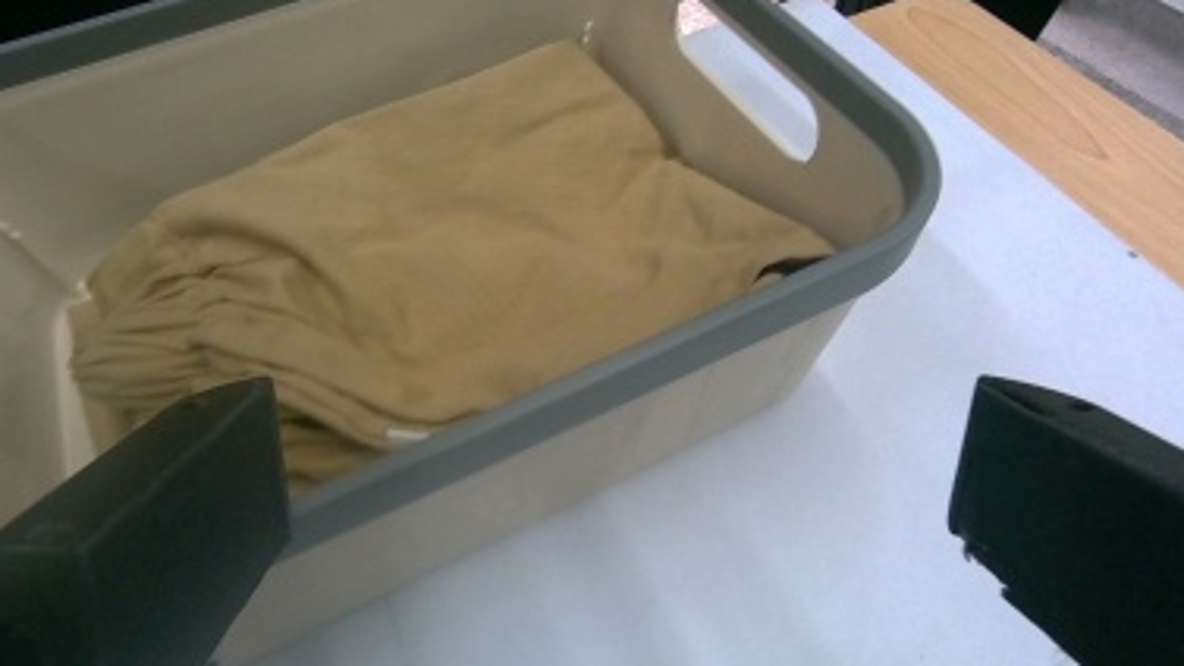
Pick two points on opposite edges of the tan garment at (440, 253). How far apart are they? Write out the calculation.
Actual span ≈ 20.5 cm
Edge pixels: (109, 404), (667, 151)
Span in pixels = √((667 - 109)² + (404 - 151)²) = 613 px
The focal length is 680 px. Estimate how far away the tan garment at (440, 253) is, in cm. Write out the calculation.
Distance = focal length × actual span / span in pixels = 680 × 20.5 / 613 = 22.7 cm
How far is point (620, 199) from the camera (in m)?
0.253
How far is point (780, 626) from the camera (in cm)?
19.1
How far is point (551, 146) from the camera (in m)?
0.253
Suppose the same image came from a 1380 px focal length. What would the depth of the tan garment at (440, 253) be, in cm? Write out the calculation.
Distance = focal length × actual span / span in pixels = 1380 × 20.5 / 613 = 46.2 cm
